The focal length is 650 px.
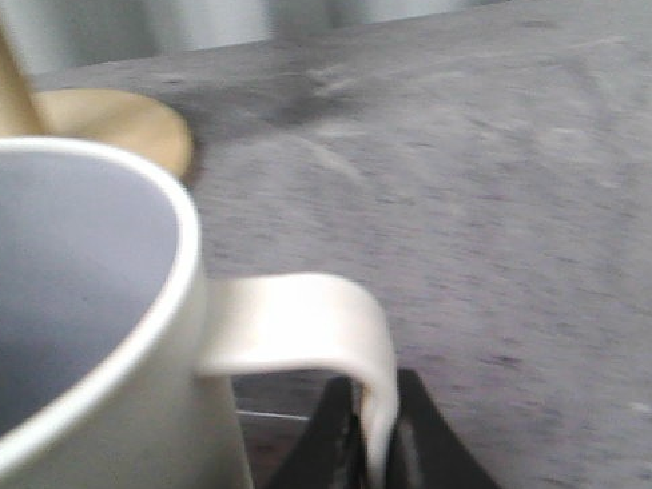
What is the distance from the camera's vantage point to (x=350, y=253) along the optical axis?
0.24 meters

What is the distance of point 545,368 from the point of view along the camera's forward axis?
183 millimetres

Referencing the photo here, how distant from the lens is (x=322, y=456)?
8.7cm

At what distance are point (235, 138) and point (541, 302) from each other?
0.562ft

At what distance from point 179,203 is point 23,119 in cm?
20.6

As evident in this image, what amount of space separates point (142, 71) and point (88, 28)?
0.06 metres

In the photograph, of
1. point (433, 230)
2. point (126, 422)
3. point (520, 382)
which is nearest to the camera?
point (126, 422)

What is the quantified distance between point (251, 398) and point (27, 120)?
157 millimetres

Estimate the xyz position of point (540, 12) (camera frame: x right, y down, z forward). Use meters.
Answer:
(0.134, -0.144, 0.402)

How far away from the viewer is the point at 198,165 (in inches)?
11.76

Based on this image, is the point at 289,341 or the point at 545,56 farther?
the point at 545,56

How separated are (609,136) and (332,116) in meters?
0.13

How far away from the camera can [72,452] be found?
67 mm

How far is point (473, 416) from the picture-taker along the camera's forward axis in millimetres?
174

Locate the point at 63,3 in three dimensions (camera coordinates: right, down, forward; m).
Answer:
(-0.157, -0.145, 0.409)

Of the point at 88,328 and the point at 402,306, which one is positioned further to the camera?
the point at 402,306

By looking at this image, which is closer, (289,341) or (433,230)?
(289,341)

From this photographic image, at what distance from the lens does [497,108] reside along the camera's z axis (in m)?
0.31

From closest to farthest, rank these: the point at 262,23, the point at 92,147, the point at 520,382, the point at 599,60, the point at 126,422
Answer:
1. the point at 126,422
2. the point at 92,147
3. the point at 520,382
4. the point at 599,60
5. the point at 262,23

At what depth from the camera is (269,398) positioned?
18.9cm

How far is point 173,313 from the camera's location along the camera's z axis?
76mm

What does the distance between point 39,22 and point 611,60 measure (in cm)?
33.2

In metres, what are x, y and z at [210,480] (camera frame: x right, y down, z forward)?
(-0.016, 0.033, 0.094)
